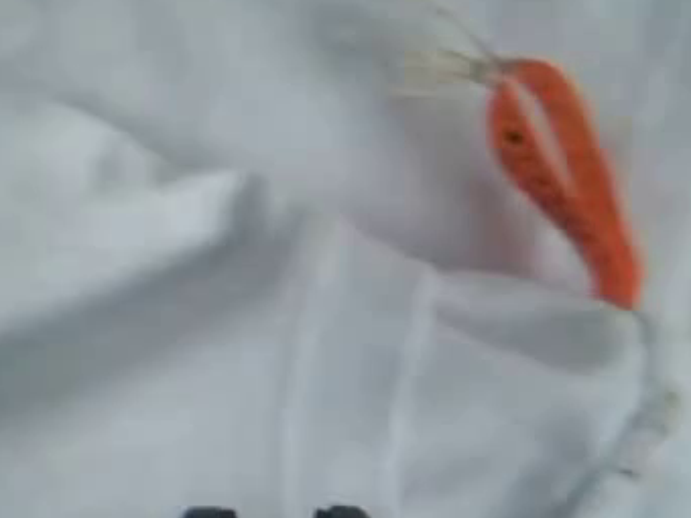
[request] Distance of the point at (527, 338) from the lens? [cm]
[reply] Approximately 19.6 cm
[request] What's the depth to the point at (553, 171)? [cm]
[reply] Approximately 20.2 cm
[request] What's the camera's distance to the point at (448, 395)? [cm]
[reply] Approximately 19.2 cm
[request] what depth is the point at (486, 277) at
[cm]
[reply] Approximately 19.7 cm
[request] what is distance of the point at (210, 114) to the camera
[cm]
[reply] Approximately 19.4 cm
